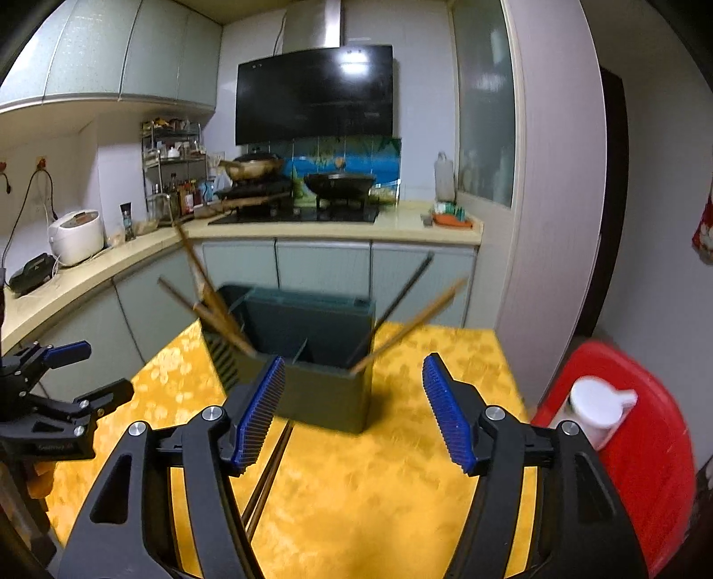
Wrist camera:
Is point (x=220, y=172) or is point (x=236, y=417) the farther one from the camera?
Answer: Point (x=220, y=172).
Find the distance between point (x=426, y=163) and the camera.
Answer: 1.308 m.
Quick one: point (x=428, y=370) or point (x=224, y=337), which is farther out from the camera?
Answer: Point (x=224, y=337).
Is point (x=468, y=431) at less than 0.042 m from the camera? Write 1 for yes and 0 for no.
Answer: 0
Give the depth of point (x=378, y=148) relative to the camera.
Answer: 1.309 m.
